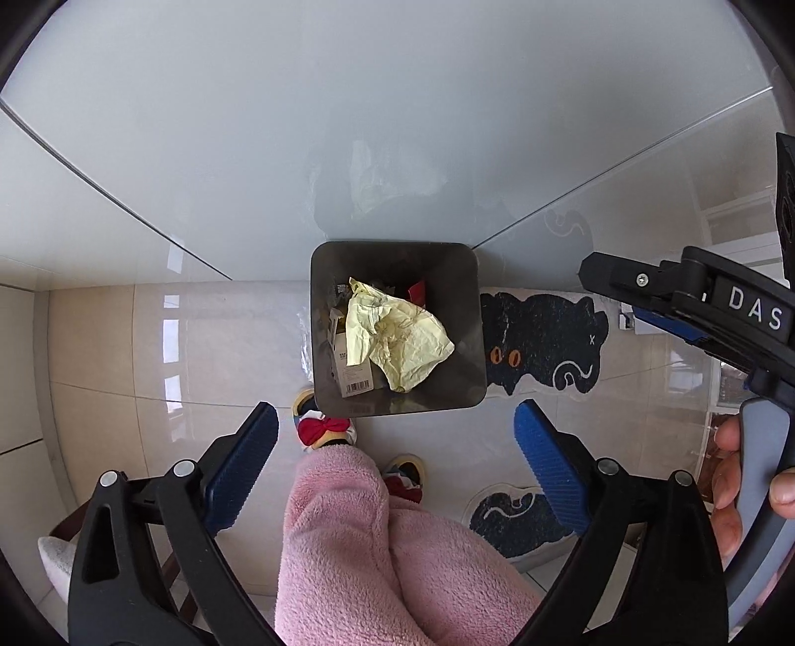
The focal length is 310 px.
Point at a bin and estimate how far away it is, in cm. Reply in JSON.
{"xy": [397, 408], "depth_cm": 34.4}
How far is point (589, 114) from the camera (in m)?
0.107
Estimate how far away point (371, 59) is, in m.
0.091
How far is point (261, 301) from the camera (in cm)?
63.3
